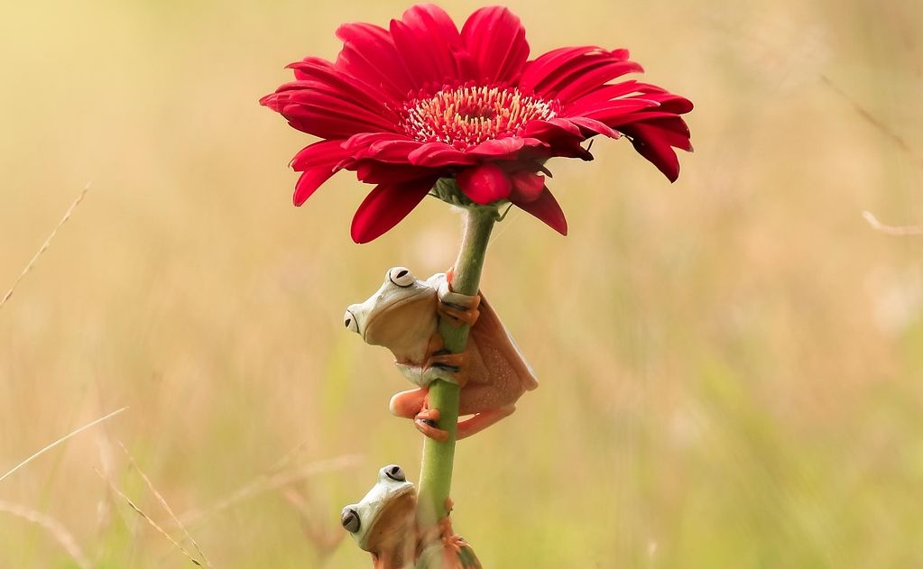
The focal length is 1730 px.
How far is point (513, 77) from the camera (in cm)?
44.3
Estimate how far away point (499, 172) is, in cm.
37.2
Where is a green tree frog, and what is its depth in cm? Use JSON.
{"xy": [427, 353], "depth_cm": 40.8}
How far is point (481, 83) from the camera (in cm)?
43.8
